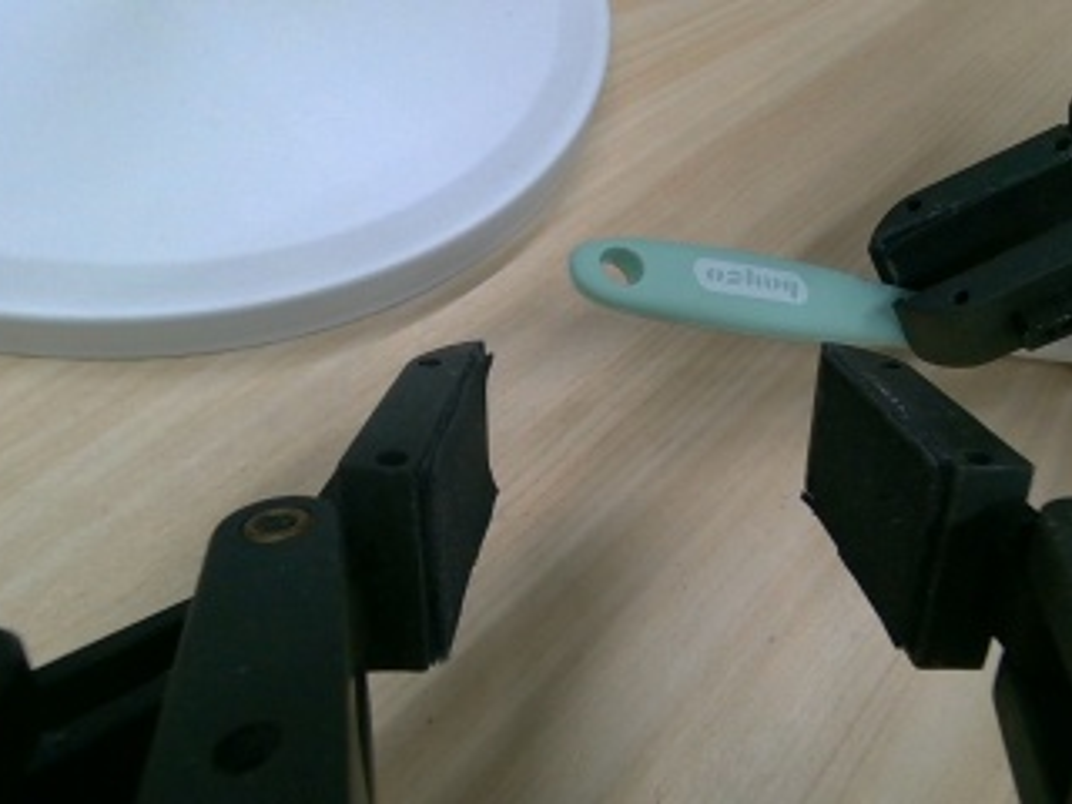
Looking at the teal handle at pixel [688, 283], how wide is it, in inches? Approximately 0.6 inches.
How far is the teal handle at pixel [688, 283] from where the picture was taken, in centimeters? Maybe 12.8 centimeters.
